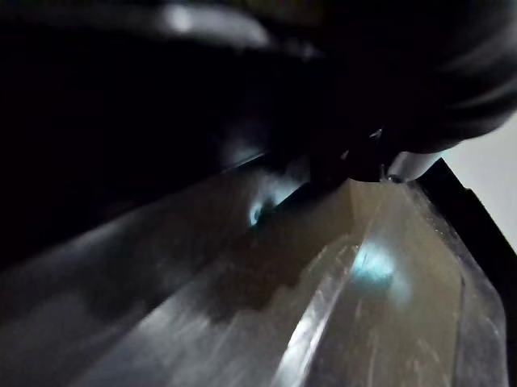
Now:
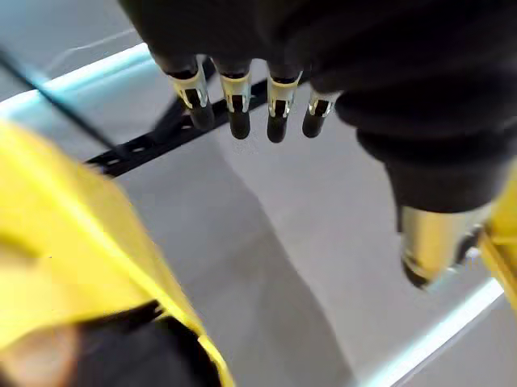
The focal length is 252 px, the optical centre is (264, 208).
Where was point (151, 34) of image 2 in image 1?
on the gripper
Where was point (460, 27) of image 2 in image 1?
on the gripper
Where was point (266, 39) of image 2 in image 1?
on the gripper
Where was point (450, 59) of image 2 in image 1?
on the gripper
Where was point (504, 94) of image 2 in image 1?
on the gripper
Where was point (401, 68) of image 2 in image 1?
on the gripper
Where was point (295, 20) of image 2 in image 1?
on the gripper
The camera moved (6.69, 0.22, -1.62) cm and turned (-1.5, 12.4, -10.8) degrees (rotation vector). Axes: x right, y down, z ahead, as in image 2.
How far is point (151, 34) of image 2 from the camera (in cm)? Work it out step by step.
In image 1: it moves with the camera, so can't triangulate
Estimated depth ≈ 6.9 cm
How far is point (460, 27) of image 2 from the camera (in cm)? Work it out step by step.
In image 1: it moves with the camera, so can't triangulate
Estimated depth ≈ 4.1 cm
